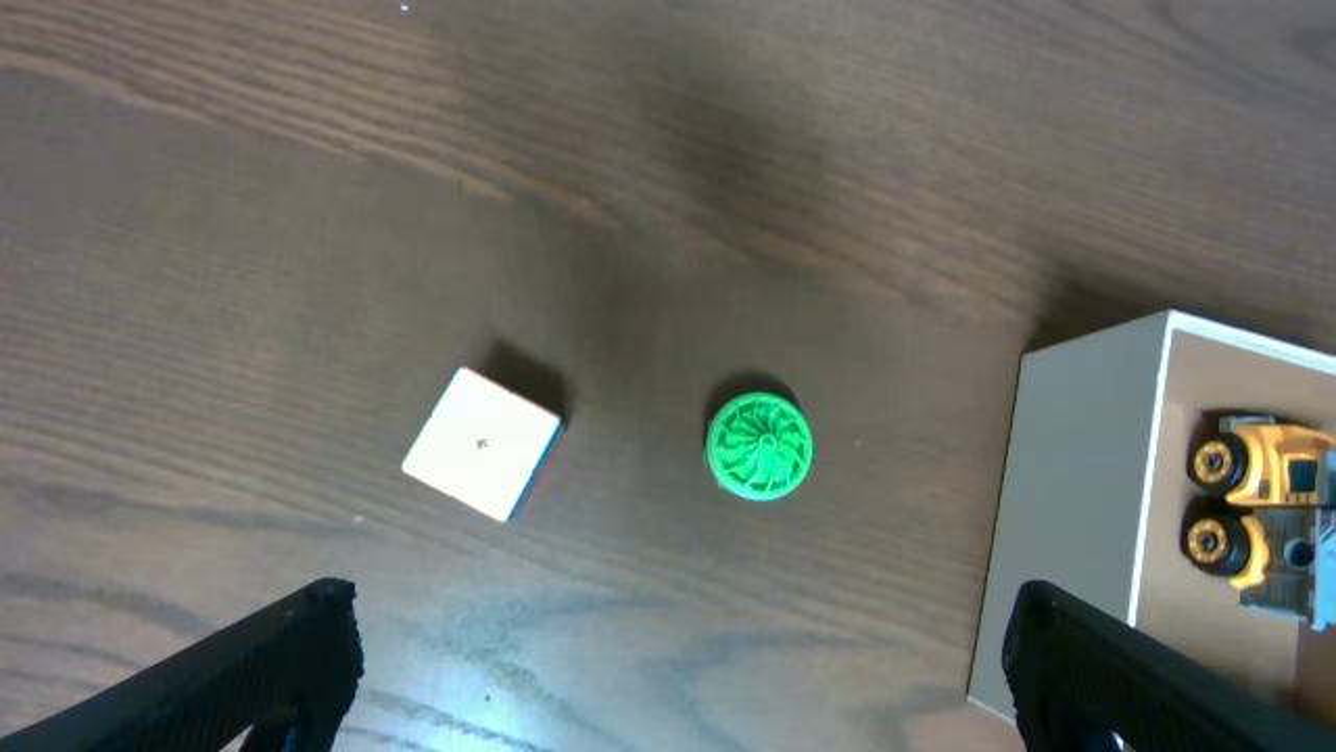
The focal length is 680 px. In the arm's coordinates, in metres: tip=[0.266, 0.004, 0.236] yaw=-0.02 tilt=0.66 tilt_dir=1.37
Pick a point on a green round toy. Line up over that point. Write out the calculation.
Green round toy: at (758, 439)
Where the gripper would land: (601, 538)
Gap right in the picture ≈ 0.073 m
Gap up in the picture ≈ 0.047 m
Picture right, in the arm's axes = (cos(yaw), sin(yaw)) = (cos(-0.02), sin(-0.02)) = (1.000, -0.020)
Picture up, in the arm's axes = (-sin(yaw), cos(yaw)) = (0.020, 1.000)
Move = gap right * picture right + gap up * picture up = 0.073 * (1.000, -0.020) + 0.047 * (0.020, 1.000) = (0.074, 0.046) m
Target = tip + move = (0.266, 0.004) + (0.074, 0.046) = (0.340, 0.050) m
Length of the move = sqrt(0.074^2 + 0.046^2) = 0.087 m
Lined up before the move (within 0.02 m)? 0.087 >= 0.02, so no
